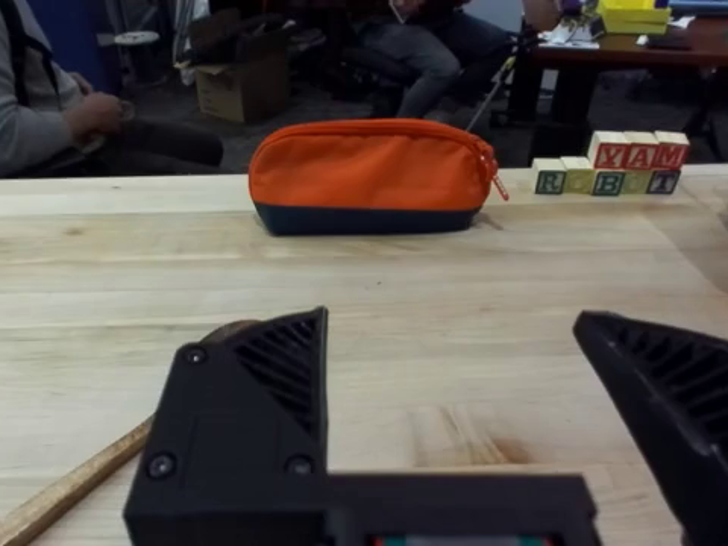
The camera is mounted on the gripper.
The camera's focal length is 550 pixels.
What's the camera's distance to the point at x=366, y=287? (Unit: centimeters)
Maybe 48.1 centimeters.
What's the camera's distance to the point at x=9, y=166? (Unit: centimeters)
Maybe 98.4 centimeters.
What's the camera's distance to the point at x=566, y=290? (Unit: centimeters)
Maybe 48.5 centimeters.
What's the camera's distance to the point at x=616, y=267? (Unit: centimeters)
Maybe 51.4 centimeters.
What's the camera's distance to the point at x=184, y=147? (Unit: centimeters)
Maybe 128.3 centimeters.
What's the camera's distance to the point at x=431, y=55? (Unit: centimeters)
Maybe 230.4 centimeters.
